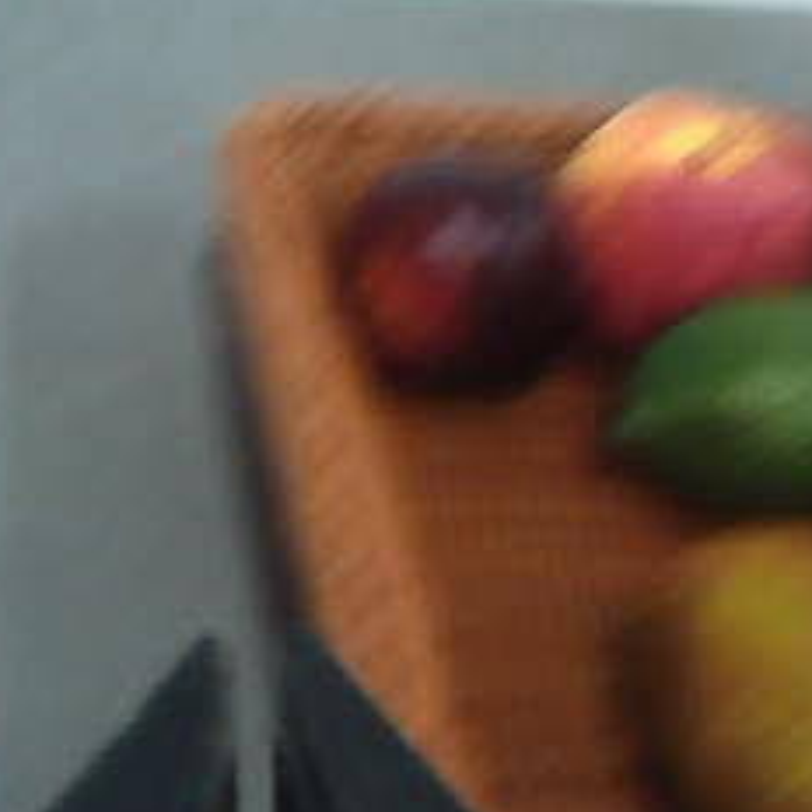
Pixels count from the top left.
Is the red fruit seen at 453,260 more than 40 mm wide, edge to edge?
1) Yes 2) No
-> 1
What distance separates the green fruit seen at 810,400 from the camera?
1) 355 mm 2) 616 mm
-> 1
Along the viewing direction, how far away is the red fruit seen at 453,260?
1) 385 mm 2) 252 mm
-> 1
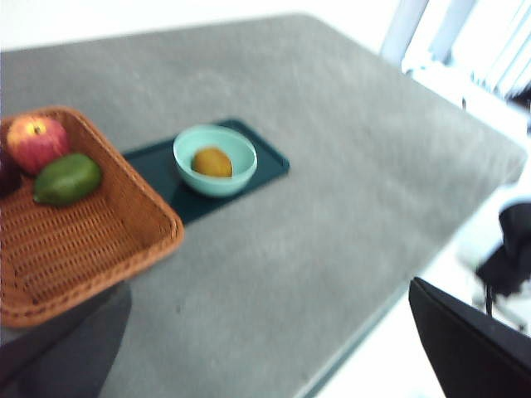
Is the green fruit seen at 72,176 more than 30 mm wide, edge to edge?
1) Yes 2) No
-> 1
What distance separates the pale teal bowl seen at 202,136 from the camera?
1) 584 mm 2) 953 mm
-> 1
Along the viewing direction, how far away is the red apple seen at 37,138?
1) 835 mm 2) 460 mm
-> 2
